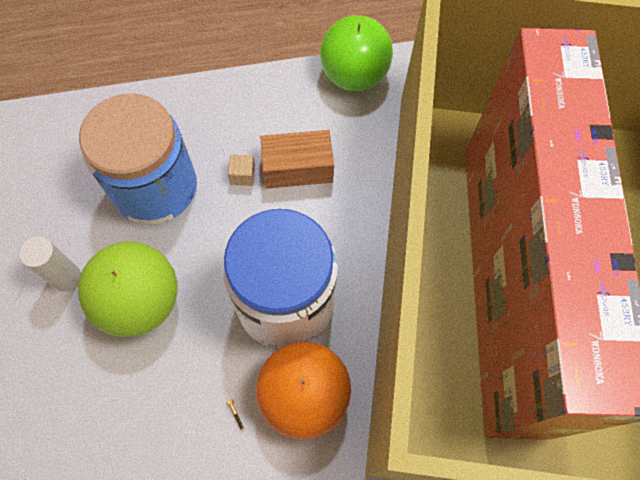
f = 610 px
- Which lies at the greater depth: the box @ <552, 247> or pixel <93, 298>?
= pixel <93, 298>
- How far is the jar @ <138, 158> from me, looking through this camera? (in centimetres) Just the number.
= 50.5
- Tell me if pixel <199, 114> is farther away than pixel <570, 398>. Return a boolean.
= True
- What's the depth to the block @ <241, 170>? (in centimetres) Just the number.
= 59.5
